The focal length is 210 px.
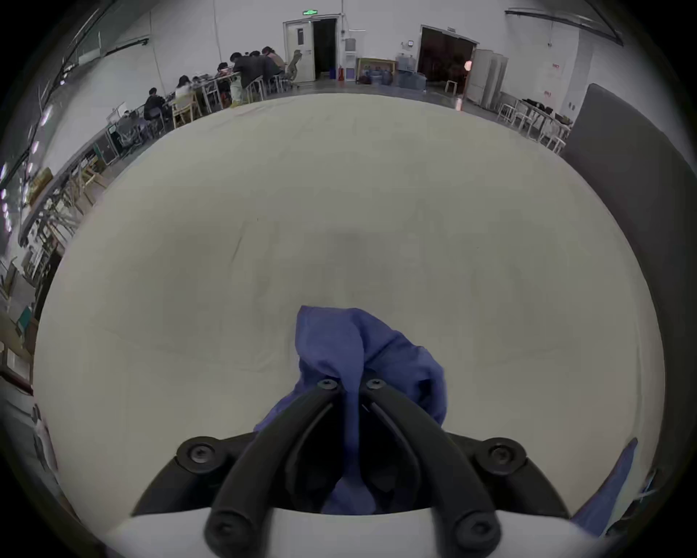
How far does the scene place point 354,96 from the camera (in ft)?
1.573
